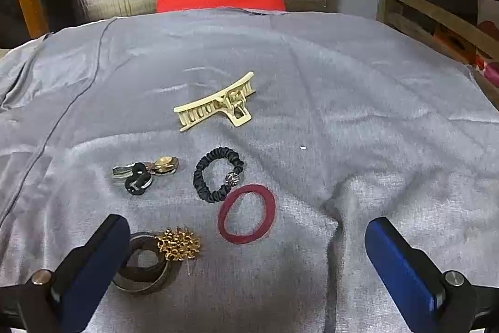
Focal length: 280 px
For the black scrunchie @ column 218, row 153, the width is 0.056 m.
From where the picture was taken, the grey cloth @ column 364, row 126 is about 0.324 m away.
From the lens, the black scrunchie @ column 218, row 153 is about 0.291 m away.
